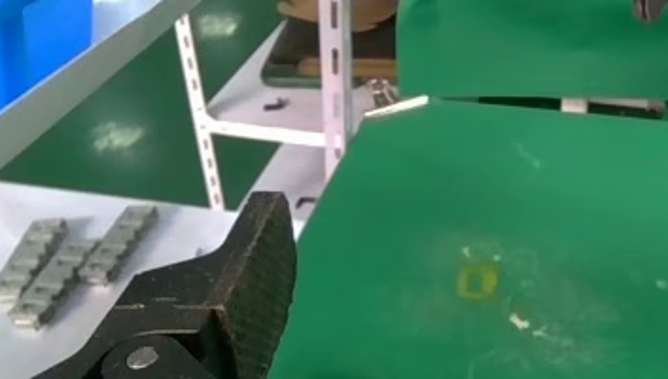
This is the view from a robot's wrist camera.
Check whether the distance from the camera to the spot at 530,171 is below 100 cm.
A. Yes
B. No
A
hey which is further back, the spot at 515,63 or the spot at 256,131
A. the spot at 515,63
B. the spot at 256,131
B
i need the depth for the spot at 483,177
A. 36 cm
B. 79 cm
C. 173 cm
D. 379 cm
B
Can you tell me which is farther away, the spot at 655,38 or the spot at 129,137?
A. the spot at 655,38
B. the spot at 129,137
B
